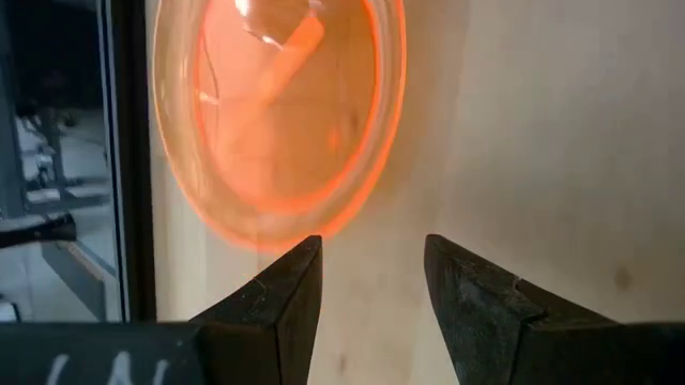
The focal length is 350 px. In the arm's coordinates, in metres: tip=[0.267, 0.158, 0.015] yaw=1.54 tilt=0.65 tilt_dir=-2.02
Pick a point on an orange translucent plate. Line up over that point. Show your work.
Orange translucent plate: at (279, 70)
Where the gripper would land: (421, 236)
Gap right in the image ≈ -0.070 m
Gap up in the image ≈ 0.074 m
Image right, in the arm's axes = (cos(yaw), sin(yaw)) = (cos(1.54), sin(1.54)) = (0.031, 1.000)
Image up, in the arm's axes = (-sin(yaw), cos(yaw)) = (-1.000, 0.031)
Move = gap right × image right + gap up × image up = -0.070 × (0.031, 1.000) + 0.074 × (-1.000, 0.031) = (-0.076, -0.068) m
Target = tip + move = (0.267, 0.158) + (-0.076, -0.068) = (0.191, 0.090) m
Length of the move = √((-0.076)² + (-0.068)²) = 0.102 m
Already lined up (within 0.02 m)? 0.102 ≥ 0.02, so no
